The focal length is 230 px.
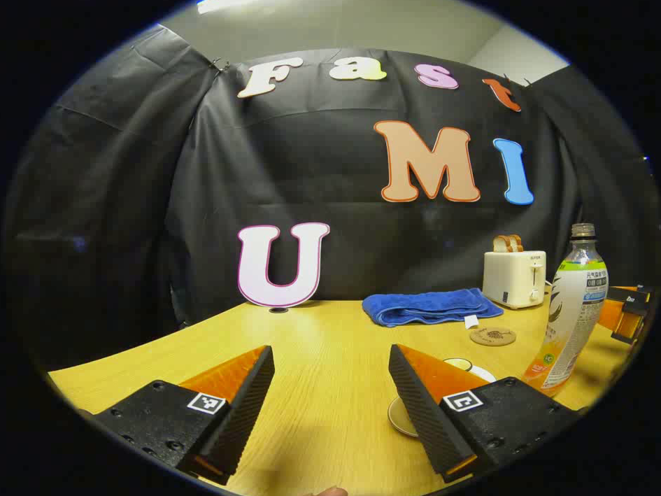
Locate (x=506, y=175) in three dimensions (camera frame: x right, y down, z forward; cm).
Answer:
(64.0, -30.2, 59.3)

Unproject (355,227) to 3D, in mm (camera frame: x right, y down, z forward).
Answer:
(77, -72, 675)

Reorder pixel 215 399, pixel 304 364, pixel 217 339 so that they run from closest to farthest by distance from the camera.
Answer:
pixel 215 399 < pixel 304 364 < pixel 217 339

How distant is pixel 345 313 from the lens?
0.550 metres

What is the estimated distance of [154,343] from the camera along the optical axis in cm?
27.2

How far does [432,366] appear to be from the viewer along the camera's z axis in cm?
10.4

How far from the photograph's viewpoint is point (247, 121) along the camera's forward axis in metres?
0.699

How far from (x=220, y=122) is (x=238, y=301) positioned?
2.544ft

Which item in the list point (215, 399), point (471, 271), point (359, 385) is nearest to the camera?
point (215, 399)

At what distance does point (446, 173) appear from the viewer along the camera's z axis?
0.624 m

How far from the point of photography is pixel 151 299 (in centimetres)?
54.3

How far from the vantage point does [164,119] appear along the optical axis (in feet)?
1.669

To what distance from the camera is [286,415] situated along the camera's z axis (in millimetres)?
157

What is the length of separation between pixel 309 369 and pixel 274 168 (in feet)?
2.224

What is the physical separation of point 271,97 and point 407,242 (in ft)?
2.664

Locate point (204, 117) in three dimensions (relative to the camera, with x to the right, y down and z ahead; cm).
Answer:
(-48.9, -58.8, 63.5)

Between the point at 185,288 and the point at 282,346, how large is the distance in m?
0.499

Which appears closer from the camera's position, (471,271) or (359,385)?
(359,385)

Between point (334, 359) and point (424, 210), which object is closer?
point (334, 359)

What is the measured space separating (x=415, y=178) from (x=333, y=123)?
0.349 meters

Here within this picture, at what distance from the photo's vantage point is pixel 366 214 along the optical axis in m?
0.666

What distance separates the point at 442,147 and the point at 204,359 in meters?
0.888

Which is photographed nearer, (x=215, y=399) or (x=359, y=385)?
(x=215, y=399)
